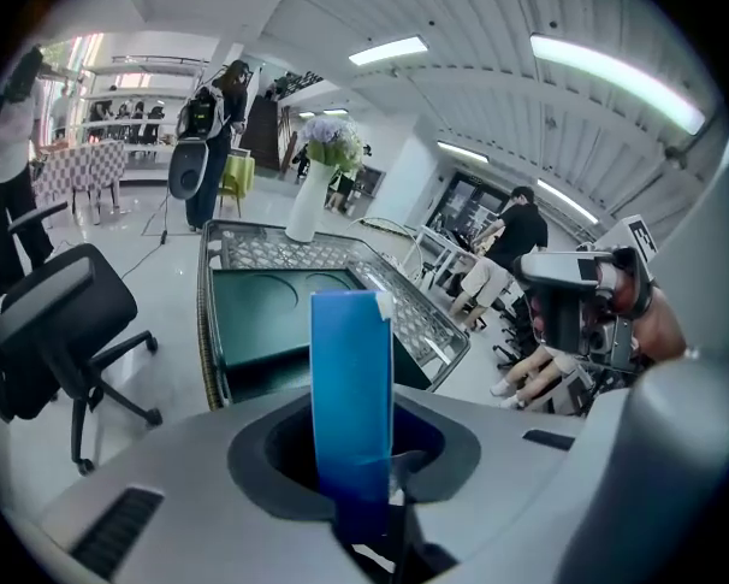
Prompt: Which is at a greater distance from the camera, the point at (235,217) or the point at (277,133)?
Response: the point at (277,133)

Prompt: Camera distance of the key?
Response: I don't see any key in this image.

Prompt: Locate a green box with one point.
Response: (273,311)

